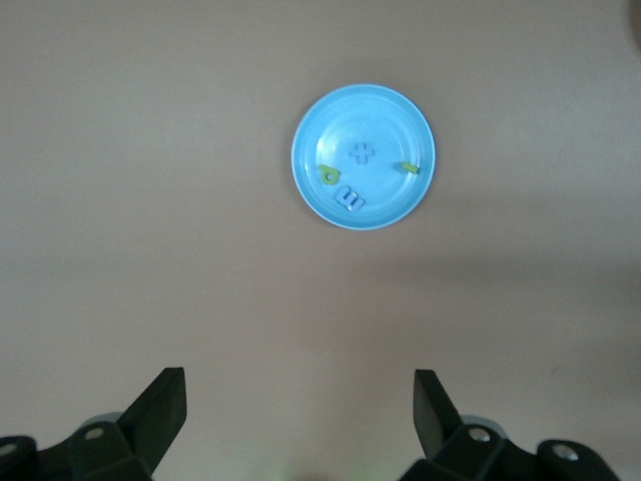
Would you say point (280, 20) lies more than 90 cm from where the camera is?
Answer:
No
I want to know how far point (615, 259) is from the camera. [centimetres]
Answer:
58.0 cm
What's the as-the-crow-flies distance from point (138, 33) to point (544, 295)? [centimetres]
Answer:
71.4 cm
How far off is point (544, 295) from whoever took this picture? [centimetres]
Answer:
59.6 cm
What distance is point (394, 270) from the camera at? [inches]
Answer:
23.6 in
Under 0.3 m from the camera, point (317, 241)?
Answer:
No
